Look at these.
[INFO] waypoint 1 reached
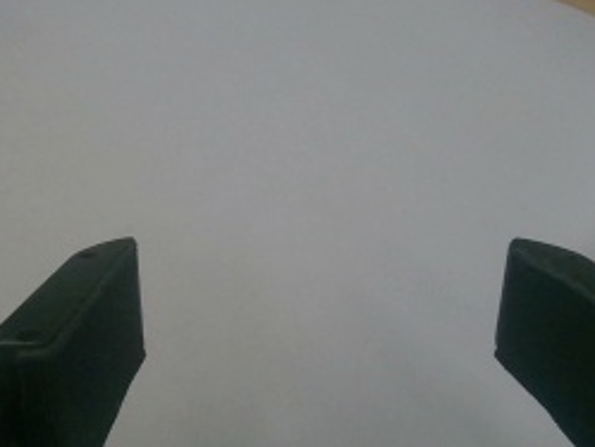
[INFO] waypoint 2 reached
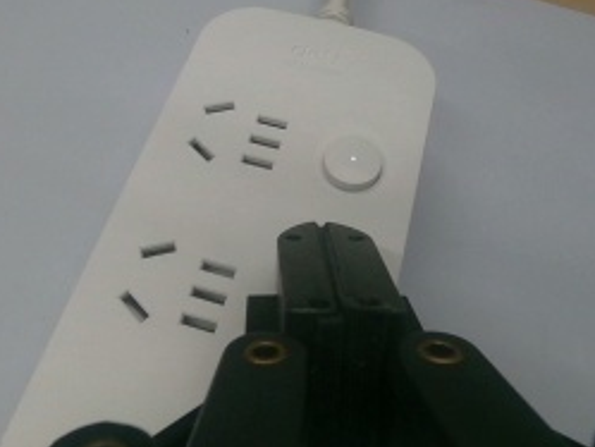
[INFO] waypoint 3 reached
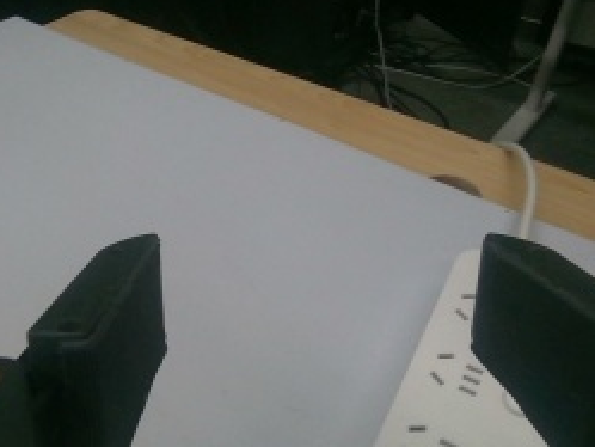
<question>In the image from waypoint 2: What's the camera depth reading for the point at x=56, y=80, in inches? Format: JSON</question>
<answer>{"estimate_in": 6.8}</answer>
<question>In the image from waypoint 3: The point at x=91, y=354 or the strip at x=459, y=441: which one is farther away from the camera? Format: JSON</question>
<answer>{"estimate": "strip at x=459, y=441"}</answer>
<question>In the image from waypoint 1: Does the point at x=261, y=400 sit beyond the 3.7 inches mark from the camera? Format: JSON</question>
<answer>{"estimate": true}</answer>
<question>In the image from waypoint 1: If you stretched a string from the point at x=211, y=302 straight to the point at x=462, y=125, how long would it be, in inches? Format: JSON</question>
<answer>{"estimate_in": 6.8}</answer>
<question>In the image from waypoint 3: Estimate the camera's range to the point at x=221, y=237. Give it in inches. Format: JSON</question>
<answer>{"estimate_in": 13.9}</answer>
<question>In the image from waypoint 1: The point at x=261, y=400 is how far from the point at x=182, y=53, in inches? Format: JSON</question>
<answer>{"estimate_in": 8.8}</answer>
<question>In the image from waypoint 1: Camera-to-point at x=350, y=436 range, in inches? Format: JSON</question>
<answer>{"estimate_in": 6.6}</answer>
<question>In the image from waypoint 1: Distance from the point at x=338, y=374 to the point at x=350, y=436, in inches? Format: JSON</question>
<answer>{"estimate_in": 0.9}</answer>
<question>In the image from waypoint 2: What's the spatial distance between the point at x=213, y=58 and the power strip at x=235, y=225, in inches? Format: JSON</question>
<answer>{"estimate_in": 2.0}</answer>
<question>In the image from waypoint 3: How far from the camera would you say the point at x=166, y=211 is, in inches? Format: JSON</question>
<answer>{"estimate_in": 14.6}</answer>
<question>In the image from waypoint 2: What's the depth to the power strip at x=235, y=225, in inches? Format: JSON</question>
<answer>{"estimate_in": 4.6}</answer>
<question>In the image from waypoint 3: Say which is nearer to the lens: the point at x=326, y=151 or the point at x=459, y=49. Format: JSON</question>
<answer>{"estimate": "point at x=326, y=151"}</answer>
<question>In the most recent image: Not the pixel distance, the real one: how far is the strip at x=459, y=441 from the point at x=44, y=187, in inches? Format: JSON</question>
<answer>{"estimate_in": 13.0}</answer>
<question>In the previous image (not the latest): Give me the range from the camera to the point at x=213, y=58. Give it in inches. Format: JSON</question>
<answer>{"estimate_in": 5.5}</answer>
